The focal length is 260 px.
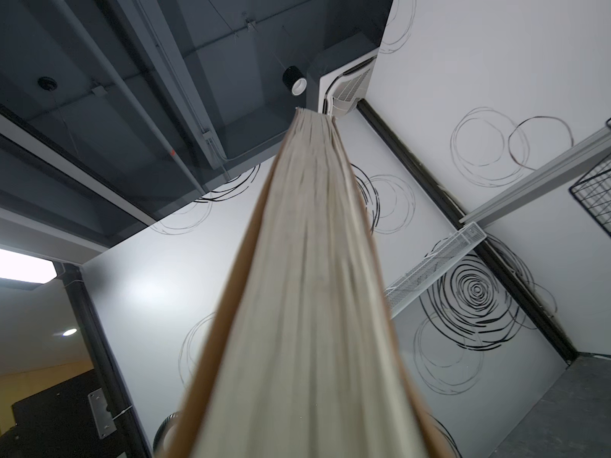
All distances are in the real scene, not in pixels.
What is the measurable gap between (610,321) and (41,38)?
3.231m

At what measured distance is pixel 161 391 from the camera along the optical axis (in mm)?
661

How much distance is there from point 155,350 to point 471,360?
2.789 feet

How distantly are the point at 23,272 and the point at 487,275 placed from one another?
1177mm

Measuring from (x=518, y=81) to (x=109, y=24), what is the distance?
2671mm

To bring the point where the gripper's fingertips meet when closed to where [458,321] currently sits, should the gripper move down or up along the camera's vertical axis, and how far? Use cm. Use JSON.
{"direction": "down", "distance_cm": 20.0}

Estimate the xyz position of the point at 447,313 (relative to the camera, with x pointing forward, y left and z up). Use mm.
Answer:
(732, -414, -230)

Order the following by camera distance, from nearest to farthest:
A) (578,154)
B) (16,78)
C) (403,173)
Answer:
(578,154)
(403,173)
(16,78)

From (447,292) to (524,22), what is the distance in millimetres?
610

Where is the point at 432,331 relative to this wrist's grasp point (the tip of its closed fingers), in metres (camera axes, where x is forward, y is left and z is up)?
(0.623, -0.359, -0.224)

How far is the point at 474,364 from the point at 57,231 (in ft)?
9.680

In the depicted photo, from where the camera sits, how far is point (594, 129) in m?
0.435

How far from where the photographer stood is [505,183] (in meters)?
0.631

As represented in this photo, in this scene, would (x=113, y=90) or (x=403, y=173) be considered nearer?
(x=403, y=173)

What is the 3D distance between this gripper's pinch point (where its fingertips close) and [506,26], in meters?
0.668

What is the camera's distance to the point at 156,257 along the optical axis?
0.763m

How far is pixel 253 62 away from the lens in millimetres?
2804

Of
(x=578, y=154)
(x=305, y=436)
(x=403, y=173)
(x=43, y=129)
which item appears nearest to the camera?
(x=305, y=436)

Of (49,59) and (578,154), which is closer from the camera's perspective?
(578,154)

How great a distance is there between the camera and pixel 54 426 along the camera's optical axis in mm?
647

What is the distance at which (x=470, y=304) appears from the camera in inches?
29.12

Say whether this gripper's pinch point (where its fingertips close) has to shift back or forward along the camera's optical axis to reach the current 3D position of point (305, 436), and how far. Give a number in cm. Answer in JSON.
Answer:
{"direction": "back", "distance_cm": 3.5}

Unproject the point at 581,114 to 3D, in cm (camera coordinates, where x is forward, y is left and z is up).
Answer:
(44.0, -49.6, 19.4)

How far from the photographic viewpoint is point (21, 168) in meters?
2.306

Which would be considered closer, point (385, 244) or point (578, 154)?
point (578, 154)

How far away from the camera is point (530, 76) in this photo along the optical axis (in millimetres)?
475

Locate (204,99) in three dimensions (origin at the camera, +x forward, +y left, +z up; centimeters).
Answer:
(283.2, 110.3, 133.1)
